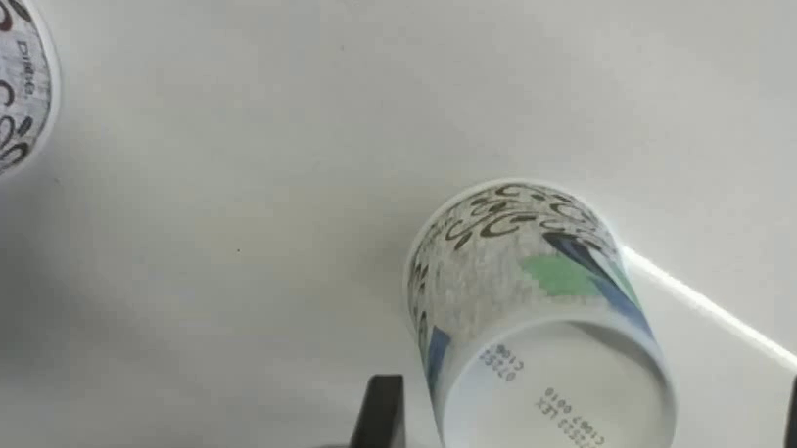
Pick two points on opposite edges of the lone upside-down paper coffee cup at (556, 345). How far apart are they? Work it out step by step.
True size ≈ 5.9 cm
Edge pixels: (429, 392), (645, 314)
Apparent size = sqrt((645 - 429)^2 + (392 - 314)^2) = 230 px
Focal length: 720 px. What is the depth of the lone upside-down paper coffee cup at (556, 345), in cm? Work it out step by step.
Depth = focal length * true size / apparent size = 720 * 5.9 / 230 = 18.5 cm
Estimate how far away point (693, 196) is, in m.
0.276
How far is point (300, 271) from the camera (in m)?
0.285
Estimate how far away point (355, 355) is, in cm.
29.8
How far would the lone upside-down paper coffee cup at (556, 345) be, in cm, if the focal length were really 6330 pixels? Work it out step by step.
Depth = focal length * true size / apparent size = 6330 * 5.9 / 230 = 162.4 cm
